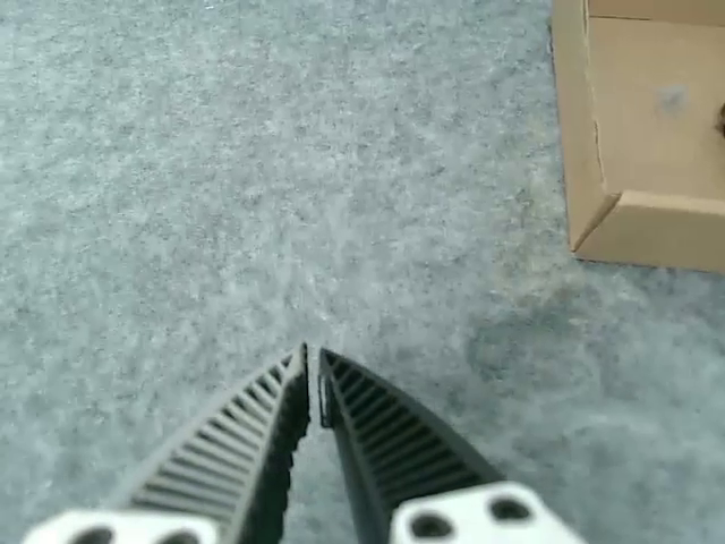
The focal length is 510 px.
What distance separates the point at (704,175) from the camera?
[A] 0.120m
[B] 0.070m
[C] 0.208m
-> [C] 0.208m
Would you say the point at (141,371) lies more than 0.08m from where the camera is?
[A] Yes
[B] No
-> [A] Yes
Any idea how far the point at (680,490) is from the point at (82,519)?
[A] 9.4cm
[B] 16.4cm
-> [B] 16.4cm
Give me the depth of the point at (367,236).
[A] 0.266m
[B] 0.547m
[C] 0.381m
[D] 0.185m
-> [D] 0.185m
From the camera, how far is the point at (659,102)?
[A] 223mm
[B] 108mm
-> [A] 223mm
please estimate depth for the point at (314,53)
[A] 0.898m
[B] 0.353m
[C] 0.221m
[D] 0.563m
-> [C] 0.221m
